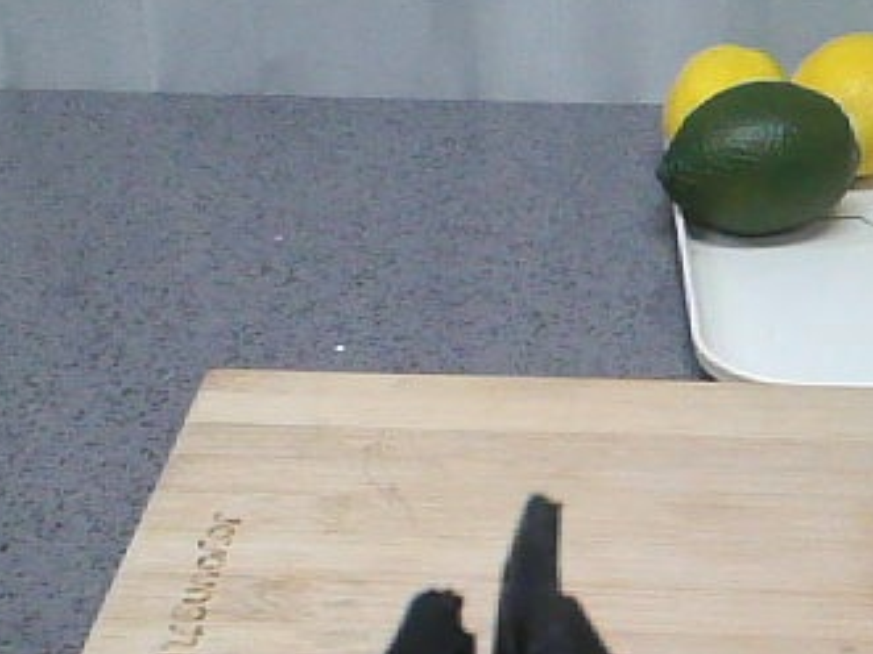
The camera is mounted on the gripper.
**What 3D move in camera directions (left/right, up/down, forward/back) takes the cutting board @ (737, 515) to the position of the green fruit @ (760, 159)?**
right by 37 millimetres, up by 137 millimetres, forward by 155 millimetres

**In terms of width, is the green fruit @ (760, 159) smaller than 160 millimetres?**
yes

